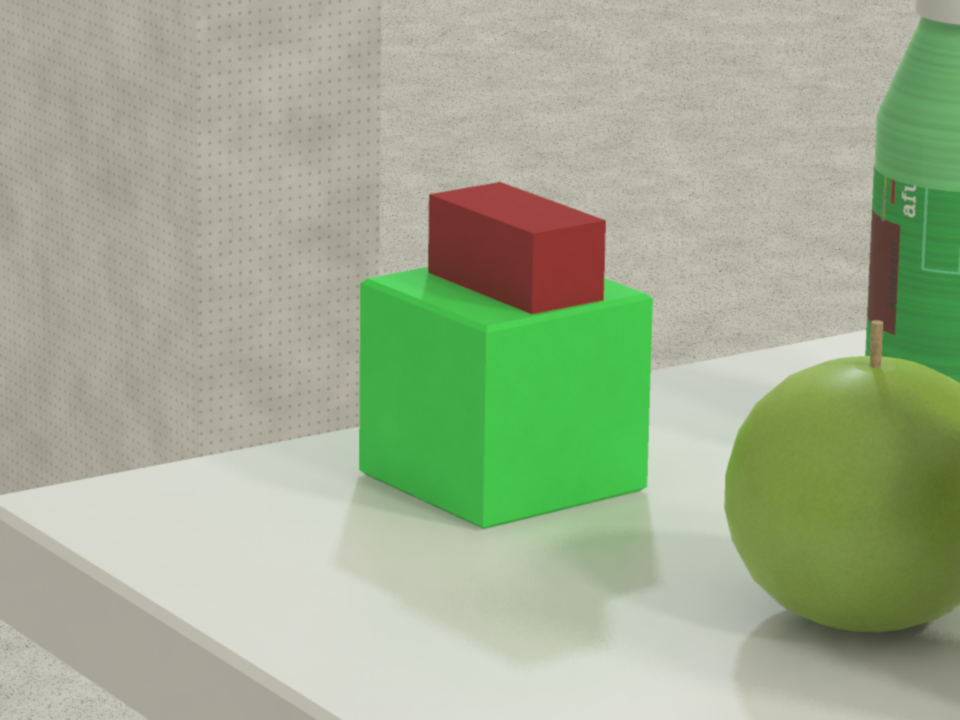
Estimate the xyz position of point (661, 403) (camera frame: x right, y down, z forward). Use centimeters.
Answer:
(4.7, 1.1, 103.8)

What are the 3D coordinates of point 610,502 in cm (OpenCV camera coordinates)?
(3.2, 3.5, 96.3)

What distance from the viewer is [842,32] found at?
5535 millimetres

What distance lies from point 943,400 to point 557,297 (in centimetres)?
11.5

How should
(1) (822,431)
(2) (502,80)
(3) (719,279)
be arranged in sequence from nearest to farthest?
(1) (822,431), (3) (719,279), (2) (502,80)

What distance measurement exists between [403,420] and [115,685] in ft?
0.33

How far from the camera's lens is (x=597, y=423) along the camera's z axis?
3.134 ft

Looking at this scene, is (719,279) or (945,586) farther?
(719,279)

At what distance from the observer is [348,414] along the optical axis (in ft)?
10.92

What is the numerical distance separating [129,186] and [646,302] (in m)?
2.36

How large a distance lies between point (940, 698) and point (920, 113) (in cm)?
16.8

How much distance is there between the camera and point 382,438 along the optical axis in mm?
969

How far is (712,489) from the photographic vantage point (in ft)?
3.19

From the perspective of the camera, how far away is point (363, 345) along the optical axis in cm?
96.9

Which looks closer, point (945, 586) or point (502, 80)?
point (945, 586)

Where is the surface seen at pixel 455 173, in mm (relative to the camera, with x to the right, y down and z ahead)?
(-29, -224, 4766)

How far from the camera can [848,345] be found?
1089mm

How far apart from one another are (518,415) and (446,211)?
0.182 ft

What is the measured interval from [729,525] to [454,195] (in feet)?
0.42

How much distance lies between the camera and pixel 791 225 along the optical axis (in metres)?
4.57

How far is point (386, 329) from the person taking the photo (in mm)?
959

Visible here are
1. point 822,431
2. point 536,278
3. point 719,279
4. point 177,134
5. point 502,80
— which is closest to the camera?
point 822,431

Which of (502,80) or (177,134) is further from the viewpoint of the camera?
(502,80)
